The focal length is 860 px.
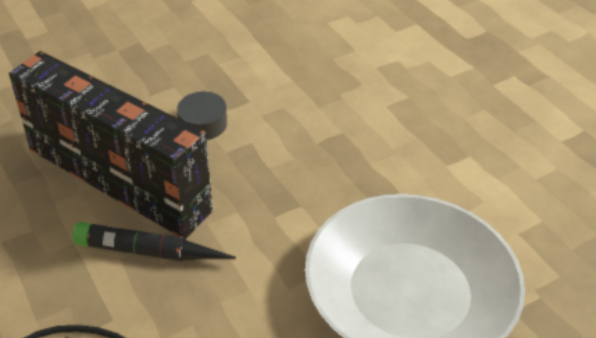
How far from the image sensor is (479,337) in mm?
614

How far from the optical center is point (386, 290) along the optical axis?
65.5 cm

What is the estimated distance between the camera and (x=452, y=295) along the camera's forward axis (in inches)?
25.69

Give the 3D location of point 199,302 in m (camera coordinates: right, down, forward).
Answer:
(-0.074, 0.100, 0.647)

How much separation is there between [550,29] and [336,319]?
0.422 metres

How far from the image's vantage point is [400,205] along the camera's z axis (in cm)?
69.2

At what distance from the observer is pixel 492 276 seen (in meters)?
0.654

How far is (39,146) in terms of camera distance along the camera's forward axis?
741mm

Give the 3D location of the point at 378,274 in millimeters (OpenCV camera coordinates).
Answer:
(59, 78, 664)

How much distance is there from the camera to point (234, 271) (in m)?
0.668

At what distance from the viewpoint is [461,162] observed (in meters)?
0.754

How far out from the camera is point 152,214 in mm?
695

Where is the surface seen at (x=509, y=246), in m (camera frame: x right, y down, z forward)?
(0.152, 0.056, 0.660)

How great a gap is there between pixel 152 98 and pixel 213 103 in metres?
0.072
